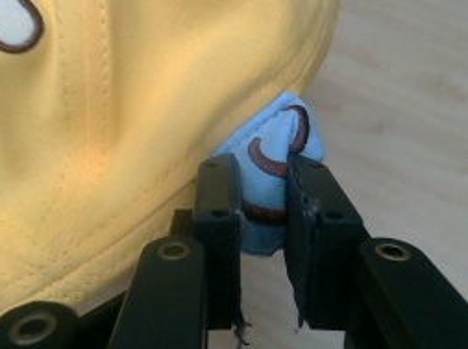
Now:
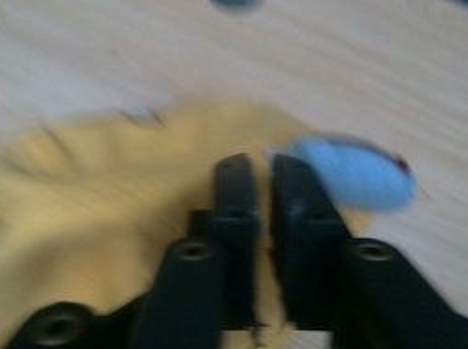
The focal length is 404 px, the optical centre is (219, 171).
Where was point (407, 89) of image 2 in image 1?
[442, 24]
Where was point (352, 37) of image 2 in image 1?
out of view
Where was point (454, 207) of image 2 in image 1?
out of view
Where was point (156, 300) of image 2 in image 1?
on the gripper
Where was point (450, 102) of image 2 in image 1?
out of view
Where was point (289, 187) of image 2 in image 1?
on the gripper
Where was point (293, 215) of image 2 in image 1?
on the gripper
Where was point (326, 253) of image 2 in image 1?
on the gripper
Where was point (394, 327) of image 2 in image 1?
on the gripper
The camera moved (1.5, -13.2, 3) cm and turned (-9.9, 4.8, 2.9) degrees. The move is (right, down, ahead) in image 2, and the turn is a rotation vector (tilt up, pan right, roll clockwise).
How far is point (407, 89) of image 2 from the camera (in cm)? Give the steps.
Same point in image 1: (442, 24)
Lens distortion: small
Corrected for the turn = (442, 24) rotated by (9.9, -4.8, -2.9) degrees = (406, -64)
Shift in y = -64 − 89 = -153 px
Pixels from centre = -64 − 171 = -235 px
Depth = (focal length × move down − pixels from centre × move ahead) / shift = (404 × (-13.2) − (-235) × 3) / (-153) = (-5332.8 − (-705)) / (-153) = -4627.8 / (-153) = 30.2 cm
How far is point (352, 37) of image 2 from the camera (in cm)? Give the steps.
Same point in image 1: out of view, so can't triangulate
Estimated depth ≈ 31.4 cm
